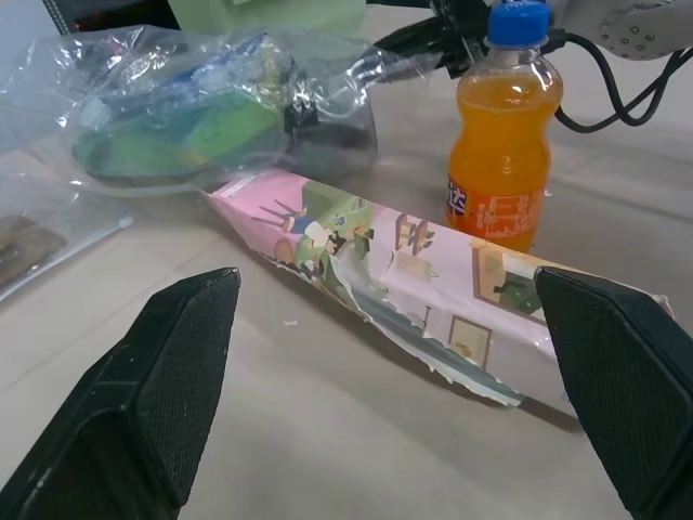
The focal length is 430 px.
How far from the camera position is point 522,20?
18.7cm

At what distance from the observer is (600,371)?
75mm

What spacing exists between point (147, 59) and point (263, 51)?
77 mm

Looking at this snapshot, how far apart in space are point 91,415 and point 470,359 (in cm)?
16.7

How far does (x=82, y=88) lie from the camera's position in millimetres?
274

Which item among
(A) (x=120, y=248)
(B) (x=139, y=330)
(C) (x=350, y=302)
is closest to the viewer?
(B) (x=139, y=330)

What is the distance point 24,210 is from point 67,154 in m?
0.160

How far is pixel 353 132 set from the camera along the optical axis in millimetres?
304

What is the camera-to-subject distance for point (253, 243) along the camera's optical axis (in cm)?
28.7

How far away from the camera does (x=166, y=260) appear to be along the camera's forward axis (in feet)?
1.083

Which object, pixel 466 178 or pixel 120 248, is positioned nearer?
pixel 466 178

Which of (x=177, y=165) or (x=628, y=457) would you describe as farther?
(x=177, y=165)

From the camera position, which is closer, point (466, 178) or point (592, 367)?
point (592, 367)

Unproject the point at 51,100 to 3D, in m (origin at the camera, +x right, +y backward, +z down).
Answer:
(-0.192, -0.274, -0.105)

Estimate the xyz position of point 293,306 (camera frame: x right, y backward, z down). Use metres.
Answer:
(-0.034, -0.277, 0.029)

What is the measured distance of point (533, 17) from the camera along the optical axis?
18.5 cm

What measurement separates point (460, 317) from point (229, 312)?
0.407 ft

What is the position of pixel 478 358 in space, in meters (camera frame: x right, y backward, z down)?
(0.058, -0.191, 0.043)

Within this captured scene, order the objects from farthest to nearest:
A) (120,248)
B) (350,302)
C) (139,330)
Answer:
(120,248)
(350,302)
(139,330)

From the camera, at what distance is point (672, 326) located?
66mm

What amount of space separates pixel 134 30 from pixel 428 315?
279 mm

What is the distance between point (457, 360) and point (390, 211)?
92mm

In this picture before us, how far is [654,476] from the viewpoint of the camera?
2.42 inches
